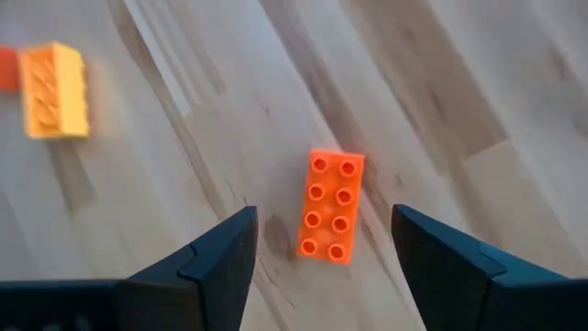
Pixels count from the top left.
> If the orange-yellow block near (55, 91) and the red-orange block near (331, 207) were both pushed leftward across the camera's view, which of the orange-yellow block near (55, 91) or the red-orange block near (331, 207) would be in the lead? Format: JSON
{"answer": "the orange-yellow block"}
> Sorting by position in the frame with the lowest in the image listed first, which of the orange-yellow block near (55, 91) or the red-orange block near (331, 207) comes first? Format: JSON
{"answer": "the red-orange block"}
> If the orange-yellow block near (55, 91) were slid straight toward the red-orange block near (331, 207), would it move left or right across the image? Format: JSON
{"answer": "right"}
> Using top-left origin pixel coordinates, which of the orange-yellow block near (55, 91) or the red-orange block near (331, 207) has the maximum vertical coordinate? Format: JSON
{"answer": "the red-orange block"}
